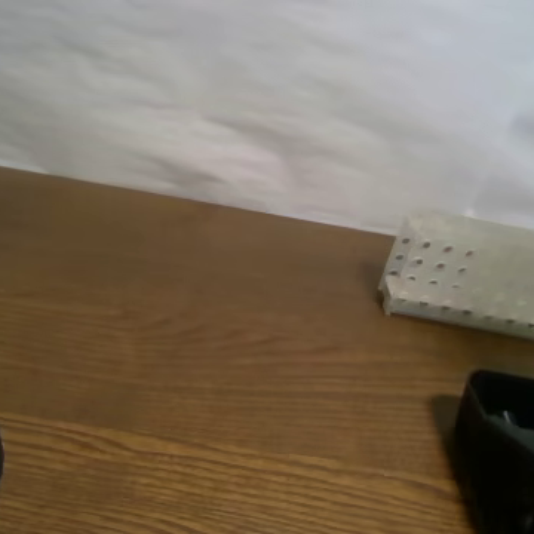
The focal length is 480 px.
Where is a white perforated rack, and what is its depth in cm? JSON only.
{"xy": [484, 275], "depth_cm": 46.0}
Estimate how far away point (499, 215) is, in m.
0.63
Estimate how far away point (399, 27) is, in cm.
52.7
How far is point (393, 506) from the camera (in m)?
0.29
